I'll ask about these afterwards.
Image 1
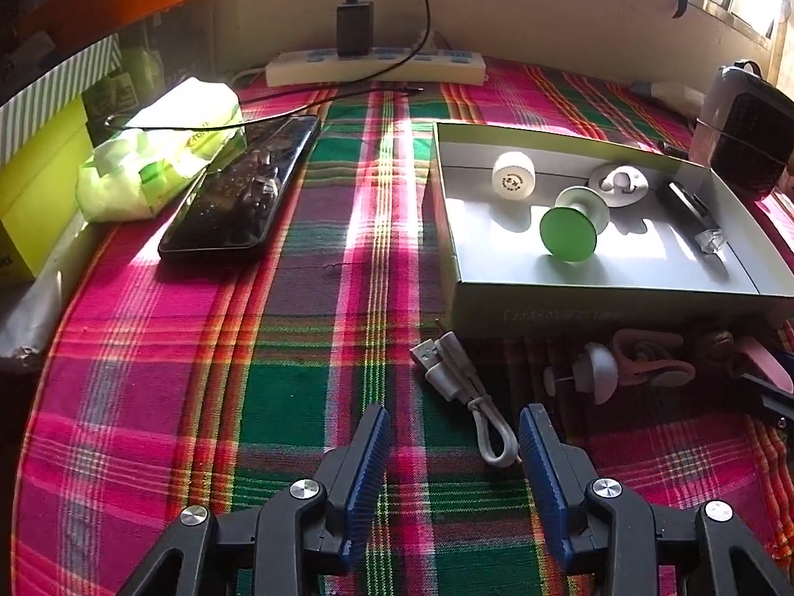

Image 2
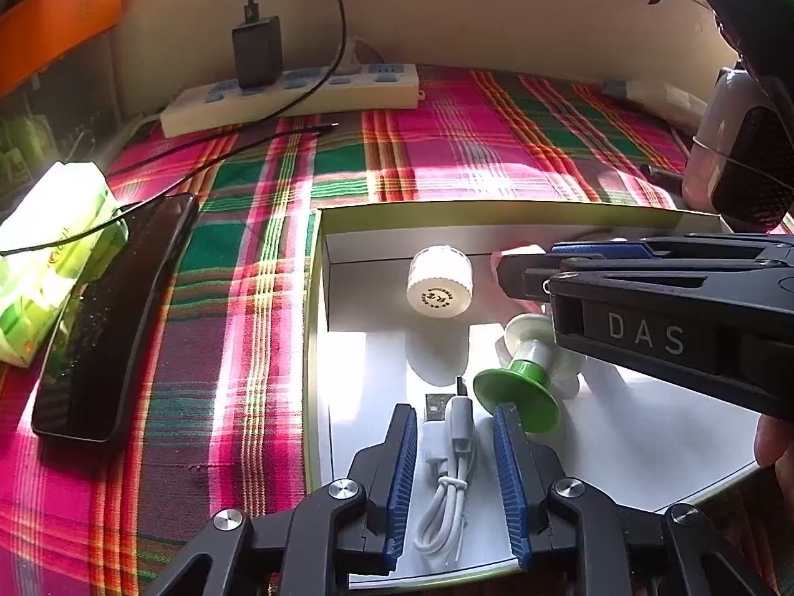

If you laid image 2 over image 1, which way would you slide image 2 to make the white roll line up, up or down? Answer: up
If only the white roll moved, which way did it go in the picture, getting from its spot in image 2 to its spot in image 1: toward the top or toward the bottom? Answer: toward the top
